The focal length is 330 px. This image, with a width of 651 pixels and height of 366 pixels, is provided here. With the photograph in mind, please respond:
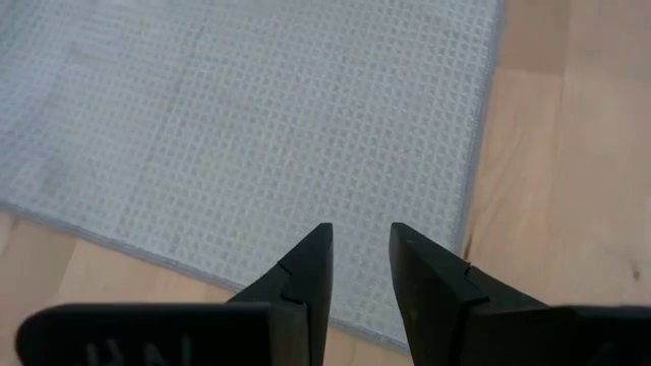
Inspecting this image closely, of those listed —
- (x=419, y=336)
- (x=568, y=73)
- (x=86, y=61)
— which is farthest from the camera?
(x=86, y=61)

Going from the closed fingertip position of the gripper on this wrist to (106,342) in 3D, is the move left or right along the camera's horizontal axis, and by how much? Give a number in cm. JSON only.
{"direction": "left", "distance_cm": 3.4}

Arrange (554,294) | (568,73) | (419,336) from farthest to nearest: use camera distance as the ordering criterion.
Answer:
(568,73) → (554,294) → (419,336)

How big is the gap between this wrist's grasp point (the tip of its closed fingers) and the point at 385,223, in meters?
0.09

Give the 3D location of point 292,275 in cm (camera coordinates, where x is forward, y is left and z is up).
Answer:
(7.0, 0.8, -1.9)

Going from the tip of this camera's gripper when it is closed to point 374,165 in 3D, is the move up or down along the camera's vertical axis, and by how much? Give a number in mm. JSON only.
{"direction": "up", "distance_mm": 32}

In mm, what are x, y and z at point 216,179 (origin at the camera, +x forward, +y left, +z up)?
(212, 72, 4)

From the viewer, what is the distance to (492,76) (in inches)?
8.27

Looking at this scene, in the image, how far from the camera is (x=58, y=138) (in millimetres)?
229

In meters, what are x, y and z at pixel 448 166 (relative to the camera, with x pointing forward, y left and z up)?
(0.200, -0.073, 0.012)

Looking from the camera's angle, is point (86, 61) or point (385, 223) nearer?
point (385, 223)

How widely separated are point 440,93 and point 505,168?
6.1cm

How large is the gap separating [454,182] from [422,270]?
135mm

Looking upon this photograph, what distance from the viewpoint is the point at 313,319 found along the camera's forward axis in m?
0.07

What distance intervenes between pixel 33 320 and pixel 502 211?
0.20 m

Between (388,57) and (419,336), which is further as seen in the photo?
(388,57)

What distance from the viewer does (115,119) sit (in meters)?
0.23

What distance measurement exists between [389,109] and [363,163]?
0.04 meters

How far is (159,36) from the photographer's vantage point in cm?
24.1

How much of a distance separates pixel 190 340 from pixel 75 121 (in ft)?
0.86

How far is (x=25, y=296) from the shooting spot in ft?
0.67

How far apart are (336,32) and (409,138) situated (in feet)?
0.30

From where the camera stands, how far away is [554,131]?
19.8 cm

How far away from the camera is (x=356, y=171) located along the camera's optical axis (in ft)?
0.67

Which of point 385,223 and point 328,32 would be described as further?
point 328,32

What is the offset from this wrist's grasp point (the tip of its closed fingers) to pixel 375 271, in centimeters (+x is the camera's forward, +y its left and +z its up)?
(8.0, -1.7, -3.1)

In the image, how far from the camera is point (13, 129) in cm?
23.4
